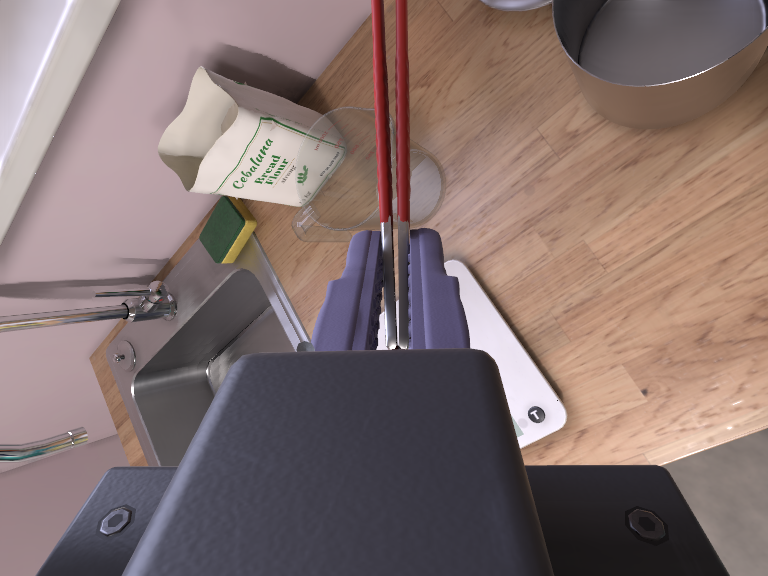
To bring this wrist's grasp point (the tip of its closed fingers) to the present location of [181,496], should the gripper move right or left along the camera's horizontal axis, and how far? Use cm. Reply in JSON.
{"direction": "left", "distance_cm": 2.1}

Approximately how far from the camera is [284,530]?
1.30 inches

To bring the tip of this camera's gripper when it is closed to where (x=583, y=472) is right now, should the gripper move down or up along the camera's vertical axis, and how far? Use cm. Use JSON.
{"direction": "down", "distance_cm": 4.0}

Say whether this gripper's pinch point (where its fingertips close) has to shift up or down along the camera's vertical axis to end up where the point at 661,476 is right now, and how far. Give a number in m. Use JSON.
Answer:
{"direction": "down", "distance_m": 0.040}

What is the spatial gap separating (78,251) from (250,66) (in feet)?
1.32

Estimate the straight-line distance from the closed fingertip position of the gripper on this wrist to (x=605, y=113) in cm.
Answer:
35.1

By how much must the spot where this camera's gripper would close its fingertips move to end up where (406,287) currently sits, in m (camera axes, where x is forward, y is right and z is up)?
(-0.014, 0.003, -0.014)

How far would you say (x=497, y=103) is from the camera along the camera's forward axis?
0.49 metres

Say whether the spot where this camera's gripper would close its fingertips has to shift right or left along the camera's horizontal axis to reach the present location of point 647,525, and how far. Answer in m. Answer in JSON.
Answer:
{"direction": "right", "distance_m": 0.027}

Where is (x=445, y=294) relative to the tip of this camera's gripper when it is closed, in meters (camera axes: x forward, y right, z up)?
(-0.047, 0.012, -0.016)

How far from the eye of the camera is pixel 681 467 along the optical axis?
1196 millimetres

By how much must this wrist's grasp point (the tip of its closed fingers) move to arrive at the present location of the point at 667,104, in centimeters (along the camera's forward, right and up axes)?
(17.7, 21.8, 12.9)

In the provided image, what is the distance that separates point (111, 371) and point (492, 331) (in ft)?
2.87

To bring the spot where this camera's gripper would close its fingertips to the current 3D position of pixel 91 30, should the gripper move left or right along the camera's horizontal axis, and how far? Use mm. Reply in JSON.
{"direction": "left", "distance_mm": 246}

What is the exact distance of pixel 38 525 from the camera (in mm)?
1404

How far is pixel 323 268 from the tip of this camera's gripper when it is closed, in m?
0.48

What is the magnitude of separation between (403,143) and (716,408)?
42.3 cm

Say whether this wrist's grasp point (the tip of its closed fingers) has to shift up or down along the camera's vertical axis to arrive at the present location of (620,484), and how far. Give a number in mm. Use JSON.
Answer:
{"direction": "down", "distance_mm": 41}

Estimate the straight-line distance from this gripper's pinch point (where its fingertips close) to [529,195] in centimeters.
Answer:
35.9

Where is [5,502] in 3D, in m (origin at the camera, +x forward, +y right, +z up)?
(1.379, -1.188, -0.673)
